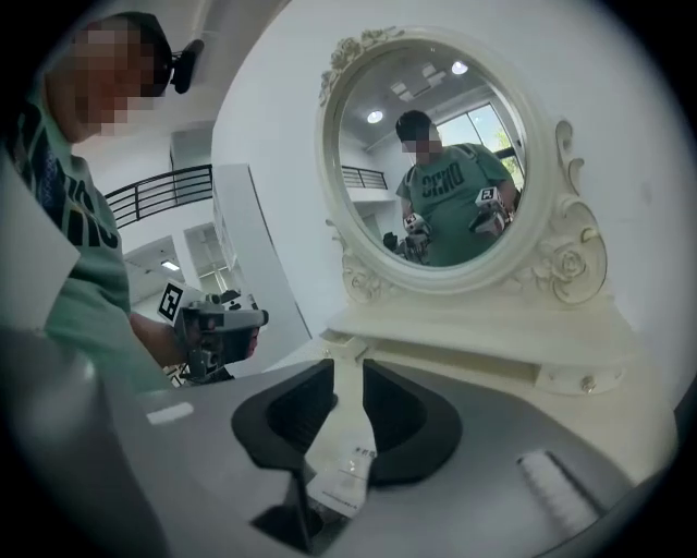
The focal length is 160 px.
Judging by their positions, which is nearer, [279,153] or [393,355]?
[393,355]

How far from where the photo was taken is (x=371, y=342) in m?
0.439

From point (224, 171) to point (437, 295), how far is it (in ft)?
4.301

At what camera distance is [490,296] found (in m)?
0.252

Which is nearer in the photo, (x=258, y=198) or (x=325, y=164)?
(x=325, y=164)

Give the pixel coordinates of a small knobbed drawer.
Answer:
[584,376]

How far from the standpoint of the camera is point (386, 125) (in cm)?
29.3

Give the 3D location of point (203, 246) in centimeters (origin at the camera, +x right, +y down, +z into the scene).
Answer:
(-294.5, -61.3, 269.7)

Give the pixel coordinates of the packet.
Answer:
(343, 469)

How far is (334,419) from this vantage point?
0.857 feet

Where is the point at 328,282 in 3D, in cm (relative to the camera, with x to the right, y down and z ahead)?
(-8.0, 2.5, 68.5)

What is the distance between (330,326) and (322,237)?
12.54 inches

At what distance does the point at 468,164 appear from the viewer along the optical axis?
0.230 meters

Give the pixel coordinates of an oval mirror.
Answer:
(436, 164)

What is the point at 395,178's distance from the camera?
33.9 centimetres

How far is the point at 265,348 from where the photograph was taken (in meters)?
0.901

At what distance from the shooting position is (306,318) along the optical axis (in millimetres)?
1045

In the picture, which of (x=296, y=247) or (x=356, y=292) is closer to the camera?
(x=356, y=292)

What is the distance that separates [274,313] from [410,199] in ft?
3.122

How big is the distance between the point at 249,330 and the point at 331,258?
0.419 m
